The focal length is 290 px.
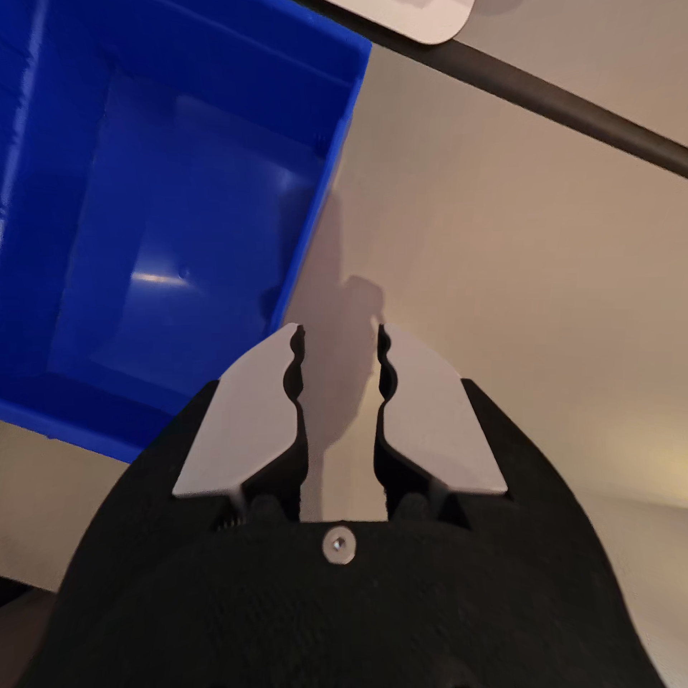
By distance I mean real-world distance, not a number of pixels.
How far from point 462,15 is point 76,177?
32.1 cm

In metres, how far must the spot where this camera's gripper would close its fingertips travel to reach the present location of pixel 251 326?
0.14

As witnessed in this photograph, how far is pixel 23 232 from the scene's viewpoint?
8.14 inches

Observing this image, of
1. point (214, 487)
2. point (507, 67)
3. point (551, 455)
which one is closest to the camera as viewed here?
point (214, 487)

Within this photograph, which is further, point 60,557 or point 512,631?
point 60,557

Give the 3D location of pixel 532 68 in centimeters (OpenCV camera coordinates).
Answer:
(14.9, -21.7, 22.8)

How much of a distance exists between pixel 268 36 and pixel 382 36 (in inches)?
5.13

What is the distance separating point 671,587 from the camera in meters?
0.30

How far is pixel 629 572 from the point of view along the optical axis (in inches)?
11.61

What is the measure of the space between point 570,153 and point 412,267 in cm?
15.5

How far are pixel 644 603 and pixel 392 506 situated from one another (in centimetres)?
29.2

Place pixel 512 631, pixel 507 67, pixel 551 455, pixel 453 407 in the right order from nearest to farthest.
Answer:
1. pixel 512 631
2. pixel 453 407
3. pixel 507 67
4. pixel 551 455

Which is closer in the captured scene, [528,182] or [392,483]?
[392,483]

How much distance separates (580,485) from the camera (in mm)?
281

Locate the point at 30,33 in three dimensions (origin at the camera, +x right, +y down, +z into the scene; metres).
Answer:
(-0.189, -0.186, 0.174)

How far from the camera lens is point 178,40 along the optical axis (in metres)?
0.17

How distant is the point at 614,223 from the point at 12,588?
743 mm

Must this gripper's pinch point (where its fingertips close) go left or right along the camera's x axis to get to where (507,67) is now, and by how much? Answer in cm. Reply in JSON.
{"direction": "right", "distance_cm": 13.1}

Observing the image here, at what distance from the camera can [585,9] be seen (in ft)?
0.73

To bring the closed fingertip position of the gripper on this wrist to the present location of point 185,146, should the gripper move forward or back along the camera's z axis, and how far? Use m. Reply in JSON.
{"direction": "forward", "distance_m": 0.088}

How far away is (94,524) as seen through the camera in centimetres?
5.7

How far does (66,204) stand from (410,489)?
1.042 feet

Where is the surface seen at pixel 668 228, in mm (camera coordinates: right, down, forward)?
(277, -98, 246)

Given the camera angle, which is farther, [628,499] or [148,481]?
[628,499]

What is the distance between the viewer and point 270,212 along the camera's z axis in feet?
0.79

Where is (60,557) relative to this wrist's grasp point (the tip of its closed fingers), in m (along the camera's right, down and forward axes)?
(-0.284, 0.222, 0.146)

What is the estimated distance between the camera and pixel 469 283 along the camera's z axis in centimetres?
25.2
